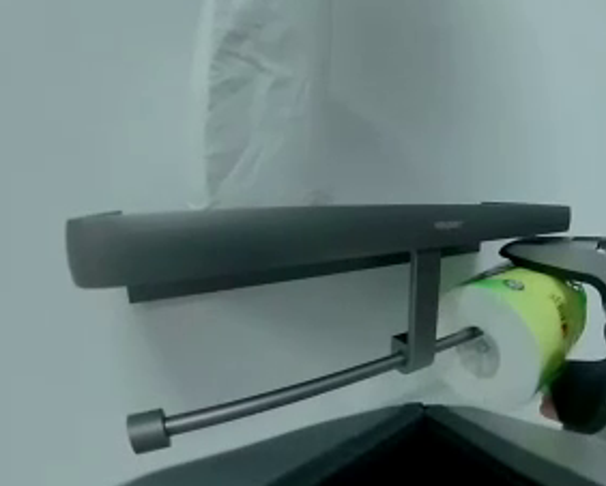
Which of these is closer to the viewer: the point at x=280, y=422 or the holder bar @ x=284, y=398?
The holder bar @ x=284, y=398.
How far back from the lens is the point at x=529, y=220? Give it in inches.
6.4 in.
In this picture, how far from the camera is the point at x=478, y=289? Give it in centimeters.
17.9 cm.
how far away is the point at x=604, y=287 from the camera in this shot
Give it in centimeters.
14.7 cm.
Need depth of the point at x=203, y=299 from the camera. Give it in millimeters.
201 mm.
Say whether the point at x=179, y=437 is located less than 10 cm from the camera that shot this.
No.
